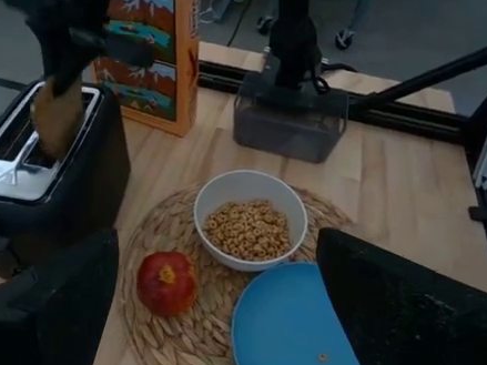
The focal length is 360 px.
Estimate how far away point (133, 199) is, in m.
0.596
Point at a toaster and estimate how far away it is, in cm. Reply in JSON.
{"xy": [30, 202], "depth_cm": 36.3}
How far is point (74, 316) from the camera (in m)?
0.075
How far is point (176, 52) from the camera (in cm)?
56.4
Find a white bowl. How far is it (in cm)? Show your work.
Pixel: (242, 185)
Endpoints: (202, 240), (297, 197)
Size in pixels = √((297 - 202)² + (240 - 197)²) = 104 px
Actual size ≈ 14.8 cm
Depth = focal length · actual size / size in pixels = 360 · 14.8 / 104 = 51.2 cm
